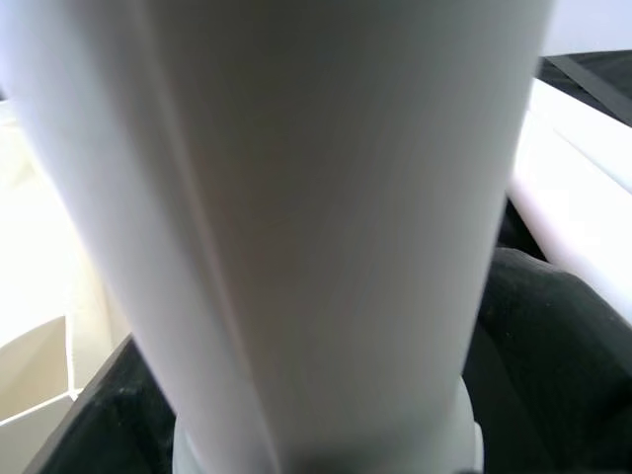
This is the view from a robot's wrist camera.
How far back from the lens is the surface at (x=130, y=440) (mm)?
Estimated at 64 mm.
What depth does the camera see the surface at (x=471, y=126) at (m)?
The depth is 0.050 m.
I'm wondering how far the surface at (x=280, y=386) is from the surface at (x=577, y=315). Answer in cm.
~4.8 cm
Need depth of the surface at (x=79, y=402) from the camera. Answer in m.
0.064 m or so.
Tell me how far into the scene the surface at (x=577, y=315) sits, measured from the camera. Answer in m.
The surface at (x=577, y=315) sits about 0.062 m away.
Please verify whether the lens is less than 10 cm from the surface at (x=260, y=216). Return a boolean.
true
